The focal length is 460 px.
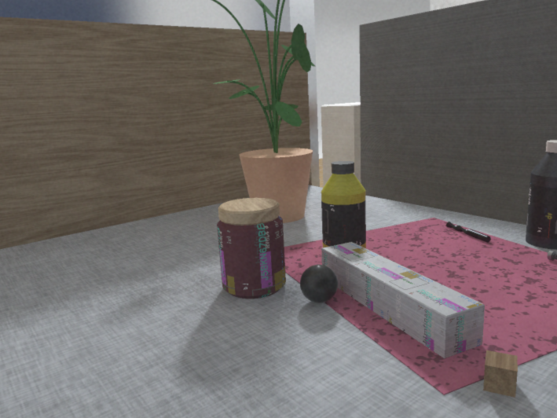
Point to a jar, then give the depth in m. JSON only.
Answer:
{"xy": [251, 247], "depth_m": 0.482}

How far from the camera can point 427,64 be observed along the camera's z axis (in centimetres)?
102.0

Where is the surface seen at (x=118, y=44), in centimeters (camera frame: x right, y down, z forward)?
(-27.5, -28.2, 78.8)

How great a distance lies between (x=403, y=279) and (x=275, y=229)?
14.2 cm

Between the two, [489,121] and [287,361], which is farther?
[489,121]

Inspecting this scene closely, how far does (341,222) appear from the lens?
0.592 metres

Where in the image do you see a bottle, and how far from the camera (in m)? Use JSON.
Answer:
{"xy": [343, 207], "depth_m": 0.587}

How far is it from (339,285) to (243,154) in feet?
1.214

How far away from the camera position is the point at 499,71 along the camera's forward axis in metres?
0.898

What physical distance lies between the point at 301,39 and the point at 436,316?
0.528m

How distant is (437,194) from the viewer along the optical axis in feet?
3.486

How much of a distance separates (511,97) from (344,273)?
2.035 ft

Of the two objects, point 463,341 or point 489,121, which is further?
point 489,121

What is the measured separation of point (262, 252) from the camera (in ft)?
1.592

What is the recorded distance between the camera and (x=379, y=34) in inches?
43.60

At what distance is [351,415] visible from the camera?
314mm

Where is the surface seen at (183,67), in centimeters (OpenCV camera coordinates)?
(-17.9, -26.6, 86.6)

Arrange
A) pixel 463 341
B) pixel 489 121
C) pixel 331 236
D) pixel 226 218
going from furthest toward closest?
pixel 489 121, pixel 331 236, pixel 226 218, pixel 463 341

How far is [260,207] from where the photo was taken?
19.24 inches
